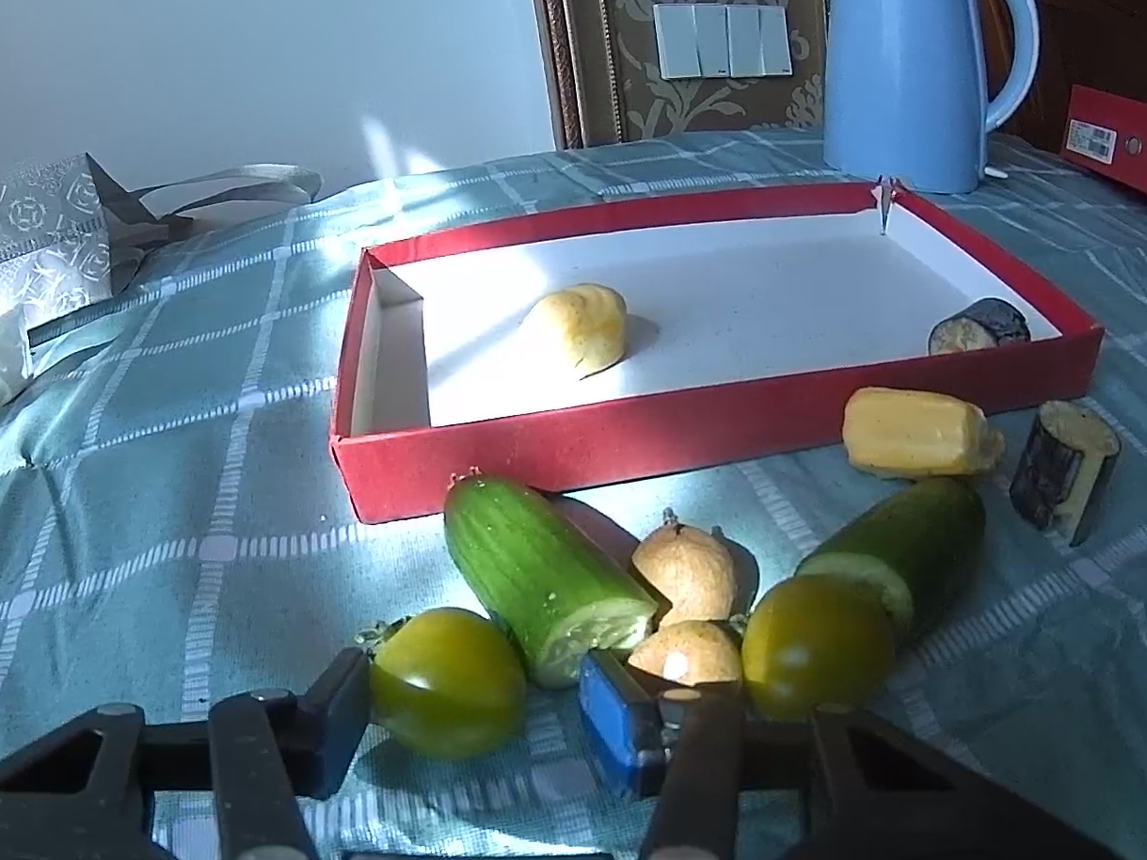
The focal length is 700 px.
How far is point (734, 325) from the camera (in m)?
0.292
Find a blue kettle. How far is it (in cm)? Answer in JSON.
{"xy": [911, 114], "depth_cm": 42.3}
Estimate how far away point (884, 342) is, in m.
0.268
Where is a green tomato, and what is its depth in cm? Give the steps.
Location: (445, 678)
Edge pixels: (447, 608), (447, 759)
Apparent span = 759 − 608 = 151 px
Actual span ≈ 3.3 cm
Depth = focal length × actual span ÷ apparent span = 700 × 3.3 ÷ 151 = 15.3 cm
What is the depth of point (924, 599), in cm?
14.3
